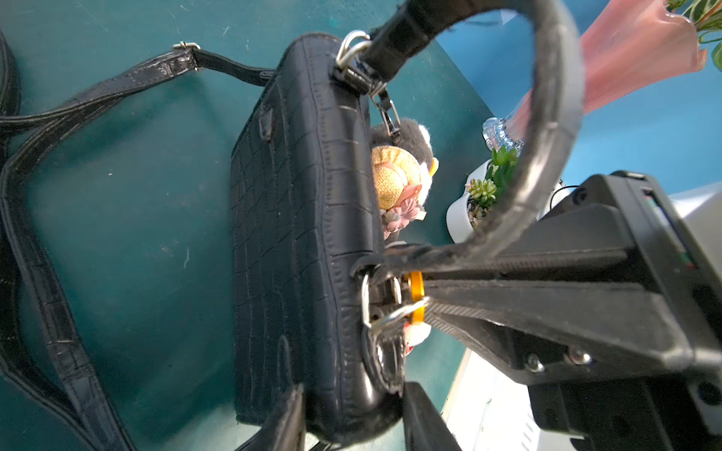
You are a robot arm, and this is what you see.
Operator: Say how far the tool tip is from the small glossy black crocodile-textured handbag at <305, 234>. Tell me briefly.
Robot: I'd put it at 0.056 meters.
Operator: Teleop check — nudging the hand 0.24 meters forward, would it still be short of the plush decoration at <395, 176>? Answer yes or no.
Robot: no
Operator: For the fingers to point straight at the plush decoration at <395, 176>, how much horizontal and vertical travel is needed? Tell me briefly.
Robot: That's 0.024 meters to the right and 0.047 meters up.
Operator: How far to the side of the end effector does the long thin black strap at <129, 80> lie? Tell me briefly.
Robot: 0.169 meters to the left.
Operator: If the hand keeps moving straight where it points, how far until the fingertips are level with the long thin black strap at <129, 80>? Tell me briefly.
Robot: The long thin black strap at <129, 80>: 0.154 meters.
